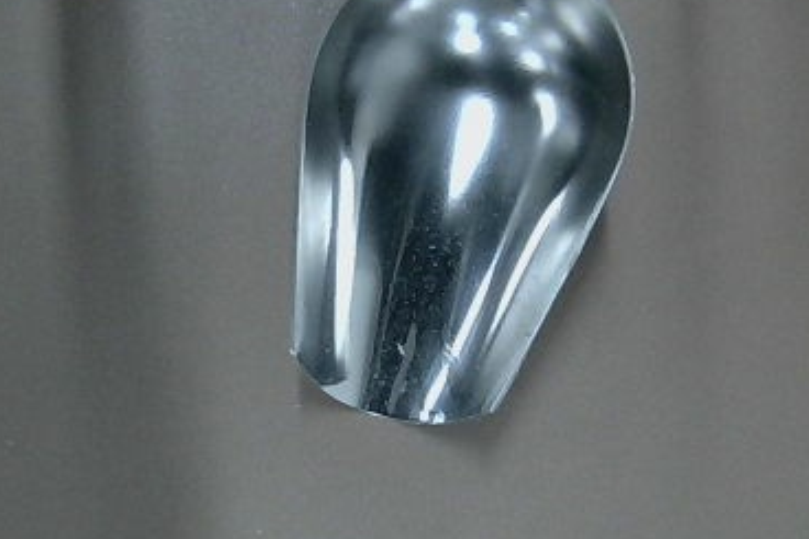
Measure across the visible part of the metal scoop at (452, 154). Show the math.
Real span ≈ 9.3 cm
Opposite edges: (306, 130), (611, 181)
Span in pixels = √((611 - 306)² + (181 - 130)²) = 309 px
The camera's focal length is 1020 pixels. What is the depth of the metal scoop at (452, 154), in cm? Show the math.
Distance = focal length · real span / span in pixels = 1020 · 9.3 / 309 = 30.7 cm
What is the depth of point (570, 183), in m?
0.308
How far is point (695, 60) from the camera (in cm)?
33.4
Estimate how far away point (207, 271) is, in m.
0.339
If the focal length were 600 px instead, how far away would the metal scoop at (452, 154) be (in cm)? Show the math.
Distance = focal length · real span / span in pixels = 600 · 9.3 / 309 = 18.1 cm
